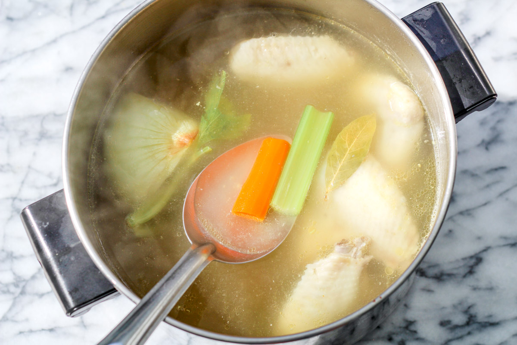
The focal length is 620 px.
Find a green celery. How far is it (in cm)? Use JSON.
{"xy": [301, 161], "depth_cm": 41.4}
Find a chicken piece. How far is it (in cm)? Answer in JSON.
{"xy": [289, 59], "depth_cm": 43.0}
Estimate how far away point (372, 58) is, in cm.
43.5
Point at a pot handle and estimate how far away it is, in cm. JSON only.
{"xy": [64, 256], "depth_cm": 36.9}
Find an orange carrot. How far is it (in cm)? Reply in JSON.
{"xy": [261, 180], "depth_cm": 40.6}
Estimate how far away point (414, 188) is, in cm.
40.4
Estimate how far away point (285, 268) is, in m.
0.397
